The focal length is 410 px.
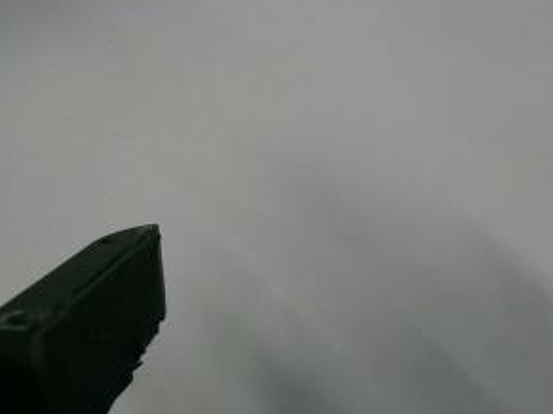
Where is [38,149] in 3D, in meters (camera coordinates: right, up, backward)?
(-0.102, 0.025, -0.191)

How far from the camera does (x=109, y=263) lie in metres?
0.075

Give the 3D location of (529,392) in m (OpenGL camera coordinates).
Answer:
(0.072, -0.053, -0.109)

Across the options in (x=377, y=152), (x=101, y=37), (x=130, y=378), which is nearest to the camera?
(x=130, y=378)

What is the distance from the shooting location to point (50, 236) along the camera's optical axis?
0.163 metres

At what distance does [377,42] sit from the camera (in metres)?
0.210

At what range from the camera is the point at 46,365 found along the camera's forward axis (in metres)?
0.059

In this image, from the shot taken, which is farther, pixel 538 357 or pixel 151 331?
pixel 538 357

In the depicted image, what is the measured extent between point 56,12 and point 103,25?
3.7 centimetres

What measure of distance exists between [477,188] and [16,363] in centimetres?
14.7

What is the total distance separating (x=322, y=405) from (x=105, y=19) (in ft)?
0.781

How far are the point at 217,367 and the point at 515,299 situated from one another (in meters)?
0.096

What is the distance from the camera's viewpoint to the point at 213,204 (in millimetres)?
162

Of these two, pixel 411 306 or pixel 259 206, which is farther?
pixel 259 206

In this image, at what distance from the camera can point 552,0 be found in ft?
0.712

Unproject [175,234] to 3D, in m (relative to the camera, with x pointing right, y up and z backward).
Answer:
(-0.036, -0.010, -0.156)

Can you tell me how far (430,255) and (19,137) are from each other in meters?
0.183

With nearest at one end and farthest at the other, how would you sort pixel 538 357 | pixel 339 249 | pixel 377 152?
pixel 538 357, pixel 339 249, pixel 377 152

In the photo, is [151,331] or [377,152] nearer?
[151,331]

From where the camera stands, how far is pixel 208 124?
188 mm

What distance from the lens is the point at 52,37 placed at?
243 mm

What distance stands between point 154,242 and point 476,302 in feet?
0.327

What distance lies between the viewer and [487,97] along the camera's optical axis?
0.178 meters
